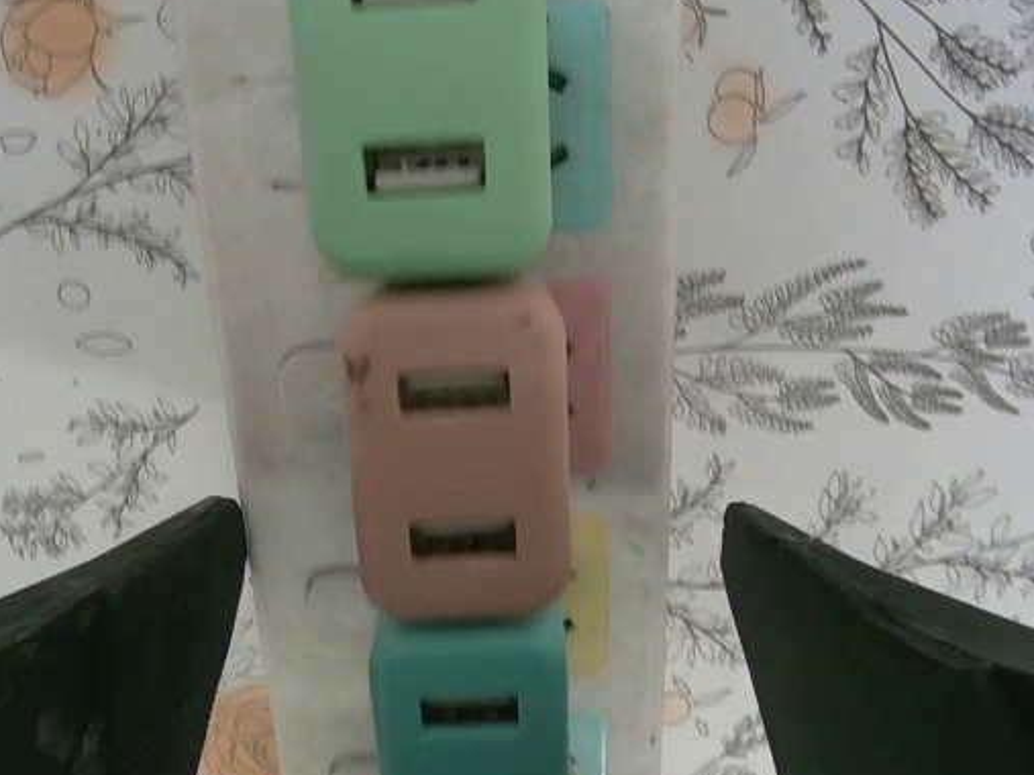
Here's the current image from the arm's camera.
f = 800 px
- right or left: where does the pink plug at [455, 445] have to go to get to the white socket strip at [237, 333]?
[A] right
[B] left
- B
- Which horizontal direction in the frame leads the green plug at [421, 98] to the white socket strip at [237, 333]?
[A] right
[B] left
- B
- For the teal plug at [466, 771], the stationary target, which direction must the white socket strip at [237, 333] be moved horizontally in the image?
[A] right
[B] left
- A
